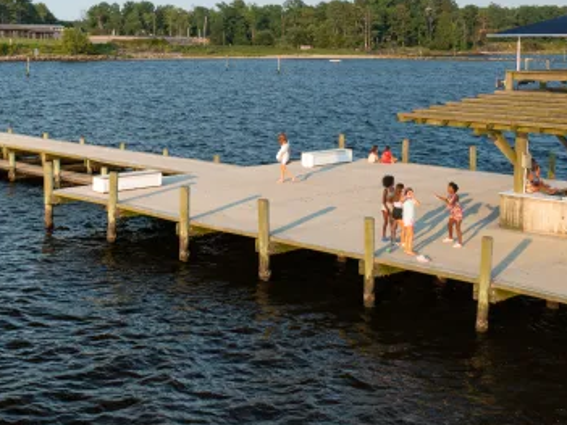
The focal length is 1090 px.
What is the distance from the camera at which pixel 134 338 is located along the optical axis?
2325cm

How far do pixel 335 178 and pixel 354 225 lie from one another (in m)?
7.56

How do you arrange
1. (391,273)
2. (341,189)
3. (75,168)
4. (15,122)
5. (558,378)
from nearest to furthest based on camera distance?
(558,378)
(391,273)
(341,189)
(75,168)
(15,122)

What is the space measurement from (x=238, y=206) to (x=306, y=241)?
4.78 meters

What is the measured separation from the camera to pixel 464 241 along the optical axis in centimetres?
2581

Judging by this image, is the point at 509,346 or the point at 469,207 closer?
the point at 509,346

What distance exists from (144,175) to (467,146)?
1319 inches

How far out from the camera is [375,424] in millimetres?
19114

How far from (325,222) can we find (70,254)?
7734mm

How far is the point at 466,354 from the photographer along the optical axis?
2270 centimetres

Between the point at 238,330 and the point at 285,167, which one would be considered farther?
the point at 285,167

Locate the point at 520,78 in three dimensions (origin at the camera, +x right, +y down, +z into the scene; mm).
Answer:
(5867, -3338, 28022)

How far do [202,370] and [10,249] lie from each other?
12.0m

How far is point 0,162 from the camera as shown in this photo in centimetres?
4340

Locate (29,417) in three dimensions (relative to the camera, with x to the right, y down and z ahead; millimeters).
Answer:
(-4428, 3600, 18804)

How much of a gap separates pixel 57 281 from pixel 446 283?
9.87 meters

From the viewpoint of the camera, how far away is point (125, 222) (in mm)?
34778

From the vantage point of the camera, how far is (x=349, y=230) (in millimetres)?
26797

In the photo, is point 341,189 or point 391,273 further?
point 341,189

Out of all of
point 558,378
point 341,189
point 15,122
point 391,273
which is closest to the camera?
point 558,378

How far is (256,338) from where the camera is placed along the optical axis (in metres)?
23.4

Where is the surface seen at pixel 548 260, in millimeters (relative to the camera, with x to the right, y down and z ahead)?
(5553, 1023, 23846)

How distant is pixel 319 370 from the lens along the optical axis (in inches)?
850
